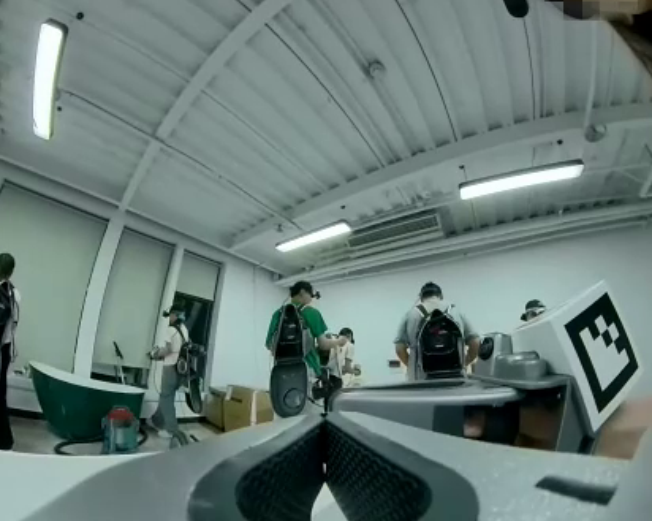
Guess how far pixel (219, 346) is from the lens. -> 3.446 m or so.
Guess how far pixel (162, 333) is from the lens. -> 2.880 m or so.
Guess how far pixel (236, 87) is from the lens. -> 1.675 m or so.
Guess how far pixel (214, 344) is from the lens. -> 3.392 m or so.
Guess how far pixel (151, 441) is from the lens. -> 1.757 m or so.
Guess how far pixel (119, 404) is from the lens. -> 1.689 m or so.
